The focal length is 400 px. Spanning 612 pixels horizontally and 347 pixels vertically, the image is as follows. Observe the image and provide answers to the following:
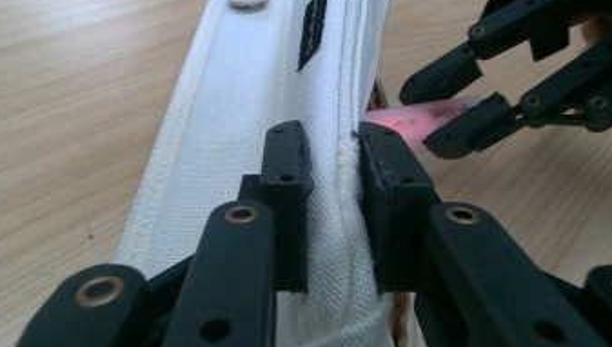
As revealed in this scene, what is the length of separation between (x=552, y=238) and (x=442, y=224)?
190 millimetres

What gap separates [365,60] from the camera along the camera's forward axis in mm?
142

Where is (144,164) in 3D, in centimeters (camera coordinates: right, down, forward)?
(-7.9, -0.5, 19.3)

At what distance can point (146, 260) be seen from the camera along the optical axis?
164 millimetres

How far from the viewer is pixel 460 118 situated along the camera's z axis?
0.588 feet

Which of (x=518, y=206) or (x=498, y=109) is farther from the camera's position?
(x=518, y=206)

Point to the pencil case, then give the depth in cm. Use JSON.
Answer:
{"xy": [255, 117], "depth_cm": 20.5}

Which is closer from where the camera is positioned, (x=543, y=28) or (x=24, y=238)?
(x=24, y=238)

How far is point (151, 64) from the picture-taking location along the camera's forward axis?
0.23 m

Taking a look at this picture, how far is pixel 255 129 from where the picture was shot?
0.20 m

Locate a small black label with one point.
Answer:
(315, 29)

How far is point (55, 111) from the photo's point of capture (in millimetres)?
197

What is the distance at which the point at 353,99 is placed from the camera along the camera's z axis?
124 millimetres

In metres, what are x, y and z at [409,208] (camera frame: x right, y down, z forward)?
(0.022, 0.007, 0.083)

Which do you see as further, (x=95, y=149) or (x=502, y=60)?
(x=502, y=60)

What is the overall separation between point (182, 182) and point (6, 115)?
9.5 centimetres

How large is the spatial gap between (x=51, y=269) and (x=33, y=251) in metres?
0.01

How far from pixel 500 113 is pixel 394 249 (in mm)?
113

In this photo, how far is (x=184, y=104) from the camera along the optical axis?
207mm
